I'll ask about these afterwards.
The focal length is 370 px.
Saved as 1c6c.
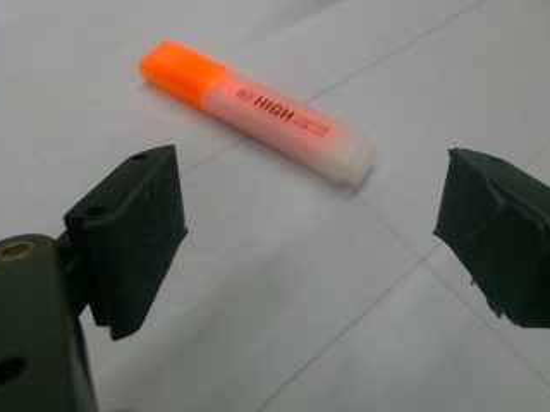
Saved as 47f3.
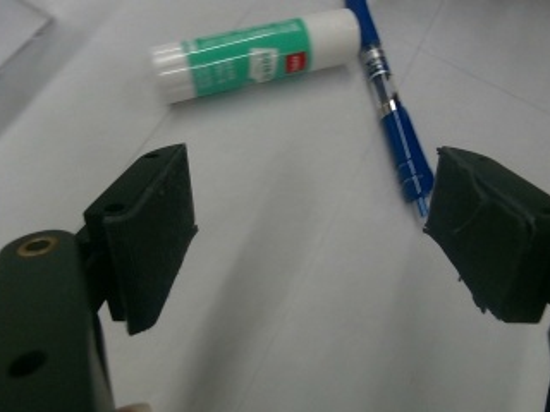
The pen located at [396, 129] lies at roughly 18 cm from the camera.
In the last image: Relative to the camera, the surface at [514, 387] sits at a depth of 15 cm.
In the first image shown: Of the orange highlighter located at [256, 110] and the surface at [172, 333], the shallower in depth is the surface at [172, 333].
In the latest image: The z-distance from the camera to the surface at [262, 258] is 16 cm.
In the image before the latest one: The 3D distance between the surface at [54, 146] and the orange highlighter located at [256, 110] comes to 9 cm.
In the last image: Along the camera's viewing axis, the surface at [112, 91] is 18 cm out.
